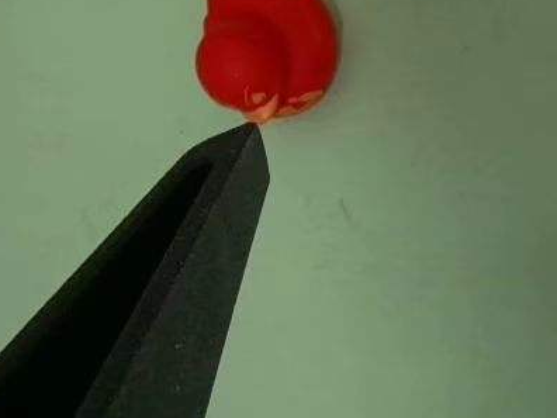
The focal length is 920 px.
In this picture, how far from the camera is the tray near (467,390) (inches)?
11.5 inches
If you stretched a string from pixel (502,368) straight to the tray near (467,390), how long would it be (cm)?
1.5 centimeters
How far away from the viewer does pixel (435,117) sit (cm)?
29.2 centimeters
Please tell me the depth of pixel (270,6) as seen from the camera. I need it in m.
0.294 meters
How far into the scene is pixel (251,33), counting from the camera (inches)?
11.3 inches
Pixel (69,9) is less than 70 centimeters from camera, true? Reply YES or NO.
YES
